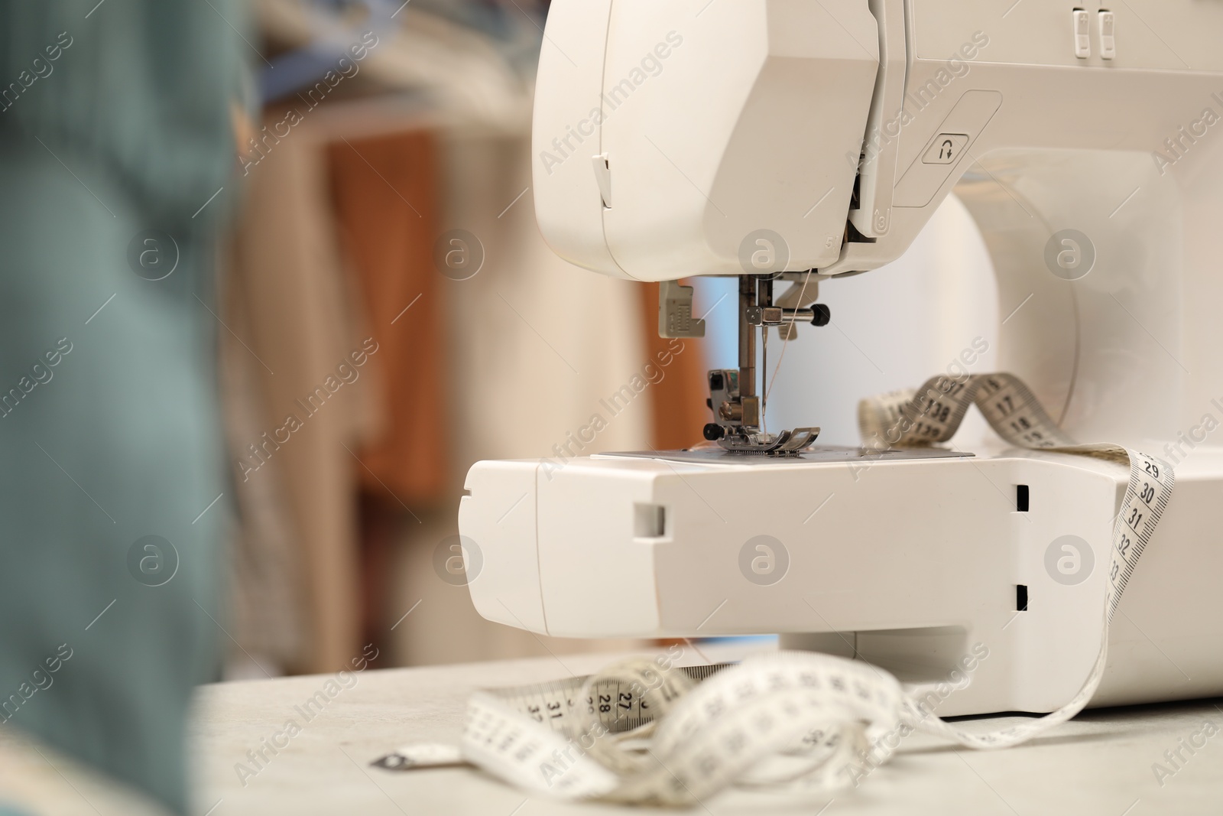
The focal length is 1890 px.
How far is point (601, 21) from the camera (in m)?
0.64
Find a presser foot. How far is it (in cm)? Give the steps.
Location: (763, 440)
Edge pixels: (706, 437), (815, 442)
Size in the image = √((815 - 706)² + (442 - 437)²) = 109 px
Physical size ≈ 3.7 cm
Depth = focal length × physical size / size in the image = 1890 × 3.7 / 109 = 64.2 cm
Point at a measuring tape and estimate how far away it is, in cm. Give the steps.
Location: (773, 693)
Edge pixels: (382, 766), (1159, 460)
Size in the image = √((1159 - 382)² + (766 - 460)²) = 835 px
Physical size ≈ 24.2 cm
Depth = focal length × physical size / size in the image = 1890 × 24.2 / 835 = 54.8 cm
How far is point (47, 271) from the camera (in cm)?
37.3
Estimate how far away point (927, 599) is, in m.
0.60
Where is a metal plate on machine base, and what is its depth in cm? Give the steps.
Location: (794, 460)
Edge pixels: (607, 453), (966, 453)
Size in the image = 966 - 607 = 359 px
Physical size ≈ 12.1 cm
Depth = focal length × physical size / size in the image = 1890 × 12.1 / 359 = 63.7 cm
